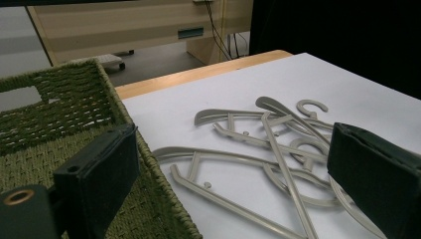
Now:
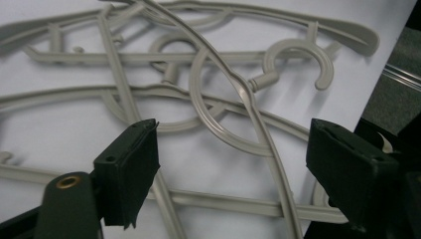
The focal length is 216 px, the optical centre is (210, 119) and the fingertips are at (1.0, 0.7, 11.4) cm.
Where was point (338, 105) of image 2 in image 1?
out of view
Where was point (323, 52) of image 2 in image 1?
out of view
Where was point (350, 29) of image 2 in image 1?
out of view
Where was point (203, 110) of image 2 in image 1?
[340, 195]
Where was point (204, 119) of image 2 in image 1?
[341, 202]
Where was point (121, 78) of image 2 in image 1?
[282, 159]
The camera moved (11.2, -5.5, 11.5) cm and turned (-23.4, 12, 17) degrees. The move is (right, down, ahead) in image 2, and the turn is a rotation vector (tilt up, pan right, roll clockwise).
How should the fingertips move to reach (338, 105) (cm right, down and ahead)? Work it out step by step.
Match in image 1: out of view, so can't triangulate
Depth ≈ 21.4 cm
Right of the camera = (x - centre x) * depth / focal length = (338 - 210) * 21.4 / 216 = 12.7 cm
Down from the camera = (y - centre y) * depth / focal length = (105 - 119) * 21.4 / 216 = -1.4 cm
Offset = (right, down, depth) - fingertips = (12.7, -1.4, 21.4) - (1.0, 0.7, 11.4) = (11.7, -2.1, 10.0) cm
Between the fingers? no
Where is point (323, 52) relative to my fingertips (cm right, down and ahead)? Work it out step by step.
Match in image 1: out of view, so can't triangulate
Depth ≈ 22.5 cm
Right of the camera = (x - centre x) * depth / focal length = (323 - 210) * 22.5 / 216 = 11.8 cm
Down from the camera = (y - centre y) * depth / focal length = (52 - 119) * 22.5 / 216 = -7.0 cm
Offset = (right, down, depth) - fingertips = (11.8, -7.0, 22.5) - (1.0, 0.7, 11.4) = (10.8, -7.7, 11.1) cm
Between the fingers? no
